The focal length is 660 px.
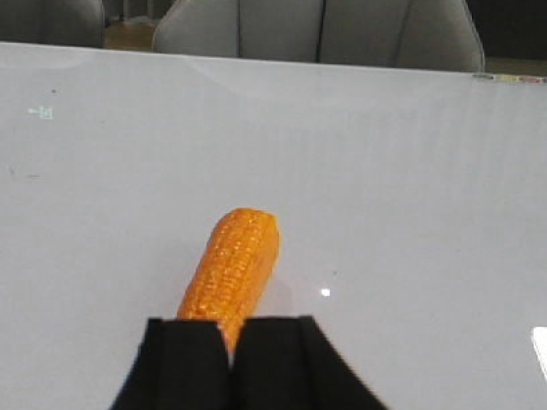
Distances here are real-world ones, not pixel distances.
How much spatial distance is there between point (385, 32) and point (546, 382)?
732 millimetres

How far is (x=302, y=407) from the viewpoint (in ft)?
0.276

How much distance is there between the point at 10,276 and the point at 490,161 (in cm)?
44.6

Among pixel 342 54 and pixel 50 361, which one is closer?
pixel 50 361

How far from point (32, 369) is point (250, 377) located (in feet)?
0.960

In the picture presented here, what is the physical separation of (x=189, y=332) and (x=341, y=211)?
44.3cm

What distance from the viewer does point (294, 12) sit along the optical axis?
103.1 centimetres

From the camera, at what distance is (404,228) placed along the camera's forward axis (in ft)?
1.706

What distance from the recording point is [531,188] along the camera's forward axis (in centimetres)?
59.8

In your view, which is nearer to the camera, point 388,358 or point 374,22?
point 388,358

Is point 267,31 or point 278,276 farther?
point 267,31

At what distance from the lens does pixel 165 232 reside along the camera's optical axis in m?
0.490

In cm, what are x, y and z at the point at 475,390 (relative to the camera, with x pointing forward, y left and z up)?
(37.0, -10.8, -10.0)

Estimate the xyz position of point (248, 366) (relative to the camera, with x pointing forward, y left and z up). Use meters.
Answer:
(0.104, 0.004, -0.025)

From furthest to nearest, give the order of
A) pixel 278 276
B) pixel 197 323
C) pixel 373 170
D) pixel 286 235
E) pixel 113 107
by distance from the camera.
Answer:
pixel 113 107 → pixel 373 170 → pixel 286 235 → pixel 278 276 → pixel 197 323

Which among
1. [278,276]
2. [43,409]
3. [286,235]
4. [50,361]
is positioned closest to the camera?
[43,409]

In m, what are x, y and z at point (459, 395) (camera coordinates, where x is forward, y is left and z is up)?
(0.366, -0.098, -0.102)

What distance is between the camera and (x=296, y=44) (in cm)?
104.1

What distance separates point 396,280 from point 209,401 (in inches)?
15.14

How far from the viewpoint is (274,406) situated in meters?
0.093

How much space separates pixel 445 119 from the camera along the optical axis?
29.15 inches

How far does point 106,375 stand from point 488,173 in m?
0.408

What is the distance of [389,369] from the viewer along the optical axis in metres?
0.380
